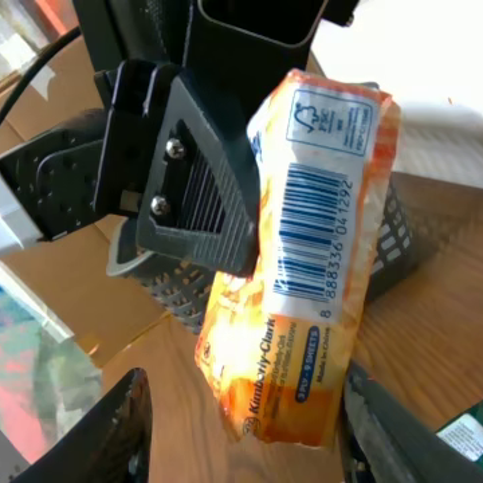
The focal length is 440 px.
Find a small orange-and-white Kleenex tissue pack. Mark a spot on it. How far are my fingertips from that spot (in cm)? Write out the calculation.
Where the fingertips would meet: at (229, 399), depth ≈ 9.5 cm
Small orange-and-white Kleenex tissue pack: at (275, 346), depth ≈ 9.0 cm
Ahead = object depth - fingertip depth = 9.0 - 9.5 = -0.5 cm
Right of the fingertips ≈ 1.0 cm
Down from the fingertips ≈ -1.3 cm
Total distance = √(ahead² + right² + down²) = √((-0.5)² + 1.0² + (-1.3)²) = 1.7 cm
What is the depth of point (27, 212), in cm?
25.3
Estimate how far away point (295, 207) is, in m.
0.089
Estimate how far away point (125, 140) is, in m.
0.170
